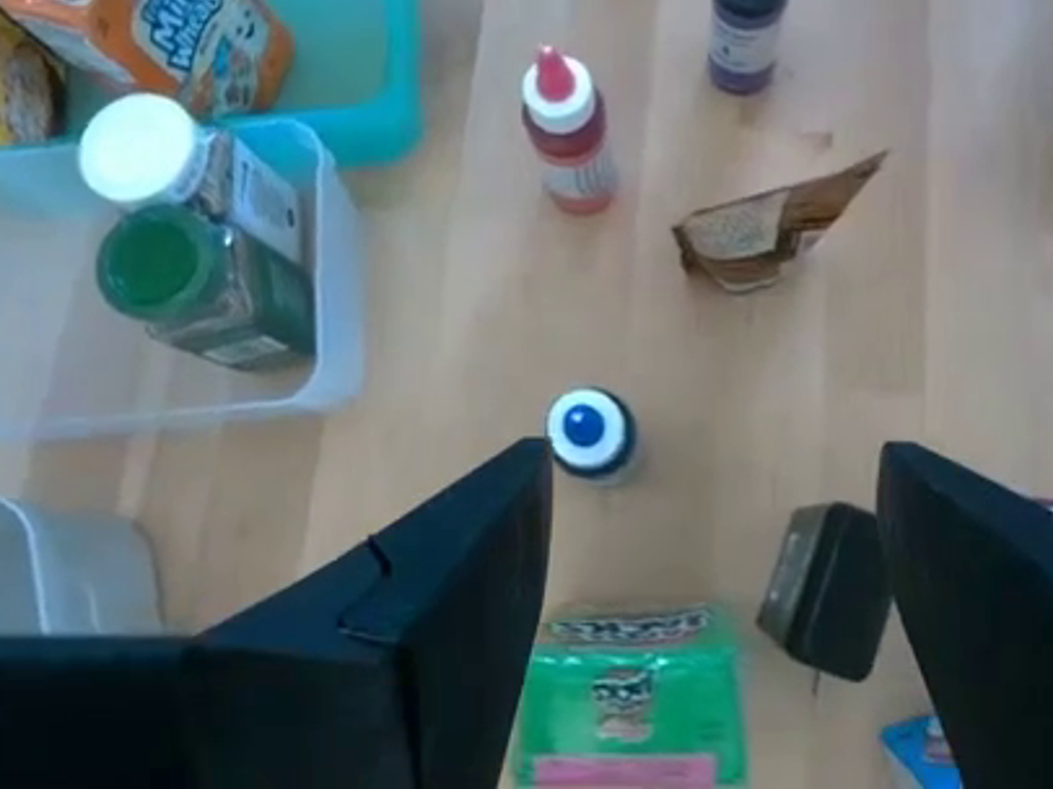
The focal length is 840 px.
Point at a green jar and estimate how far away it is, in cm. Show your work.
Location: (221, 297)
Opposite edges: (186, 349), (236, 229)
Apparent size = sqrt((236 - 186)**2 + (349 - 229)**2) = 130 px
Real size ~ 5.2 cm
Distance from the camera = focal length * real size / apparent size = 840 * 5.2 / 130 = 33.6 cm
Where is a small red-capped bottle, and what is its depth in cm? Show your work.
Location: (561, 97)
Opposite edges: (531, 137), (605, 123)
Apparent size = sqrt((605 - 531)**2 + (137 - 123)**2) = 75 px
Real size ~ 3.1 cm
Distance from the camera = focal length * real size / apparent size = 840 * 3.1 / 75 = 34.7 cm
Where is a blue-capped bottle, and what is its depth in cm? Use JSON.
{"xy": [590, 426], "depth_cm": 29.4}
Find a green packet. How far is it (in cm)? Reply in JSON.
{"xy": [631, 722], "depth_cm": 24.8}
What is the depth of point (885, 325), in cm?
39.9
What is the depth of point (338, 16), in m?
0.453
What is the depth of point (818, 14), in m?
0.439
